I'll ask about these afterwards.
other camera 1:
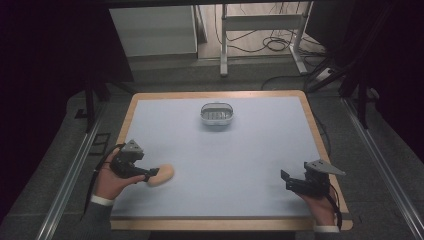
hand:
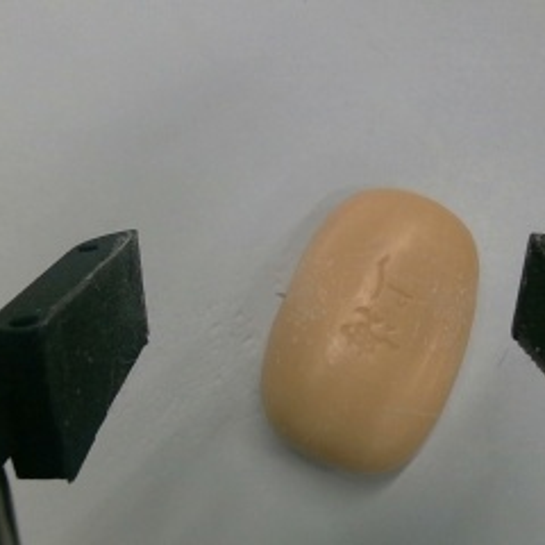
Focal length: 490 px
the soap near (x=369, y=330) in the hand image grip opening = 6 cm
